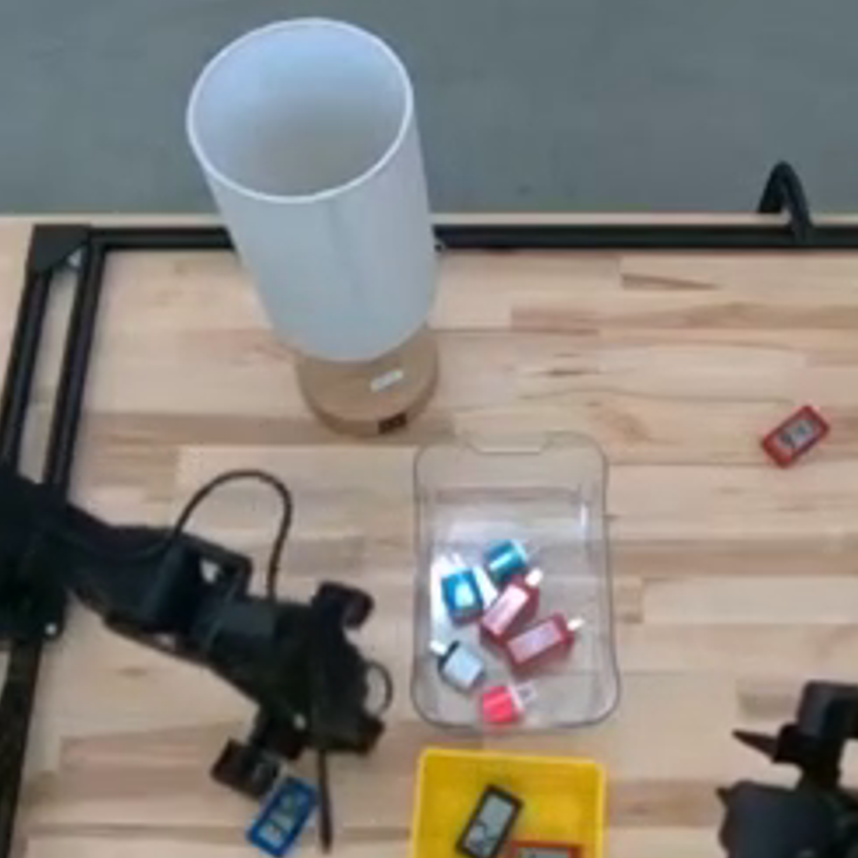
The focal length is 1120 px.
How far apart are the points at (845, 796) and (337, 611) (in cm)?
40.4
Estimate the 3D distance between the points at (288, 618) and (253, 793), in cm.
17.1
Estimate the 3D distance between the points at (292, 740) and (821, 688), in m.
0.404
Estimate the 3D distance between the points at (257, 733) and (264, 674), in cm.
12.7
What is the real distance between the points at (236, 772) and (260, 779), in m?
0.020
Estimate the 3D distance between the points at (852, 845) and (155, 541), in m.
0.492
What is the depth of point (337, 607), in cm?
90.3
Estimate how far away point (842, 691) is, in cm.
73.1
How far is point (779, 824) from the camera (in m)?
0.691
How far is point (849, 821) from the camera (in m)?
0.690
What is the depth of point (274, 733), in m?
0.866
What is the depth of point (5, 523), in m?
0.705
